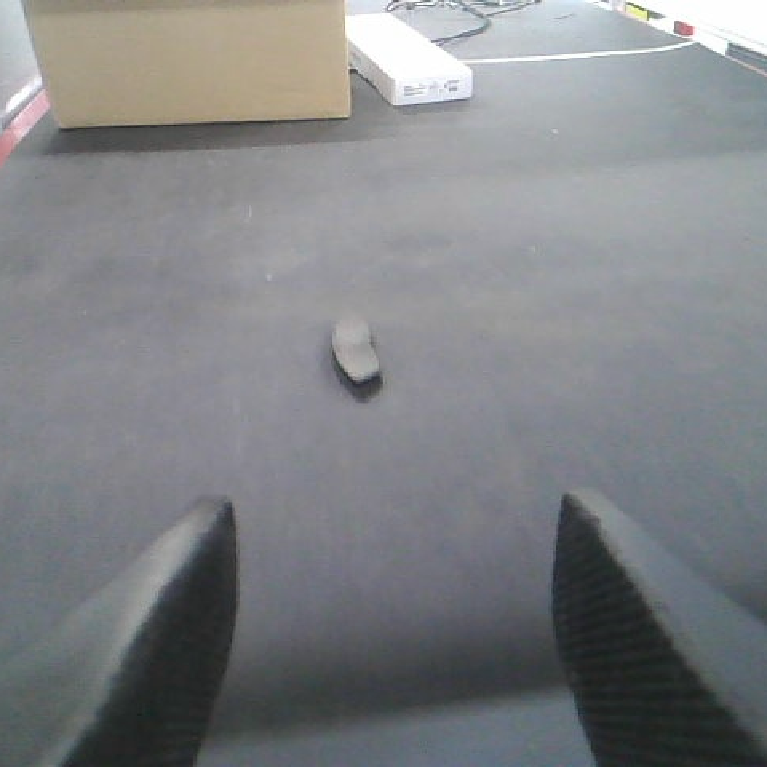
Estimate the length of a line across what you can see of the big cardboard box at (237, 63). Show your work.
True size ~ 44.4 cm
Endpoints: (40, 63), (347, 63)
Apparent size = 347 - 40 = 307 px
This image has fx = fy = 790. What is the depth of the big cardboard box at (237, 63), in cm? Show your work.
Distance from the camera = focal length * true size / apparent size = 790 * 44.4 / 307 = 114.3 cm
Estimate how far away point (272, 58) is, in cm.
118.3
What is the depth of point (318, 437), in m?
0.566
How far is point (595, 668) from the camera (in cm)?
10.6
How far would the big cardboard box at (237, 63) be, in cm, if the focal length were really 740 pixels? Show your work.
Distance from the camera = focal length * true size / apparent size = 740 * 44.4 / 307 = 107.0 cm
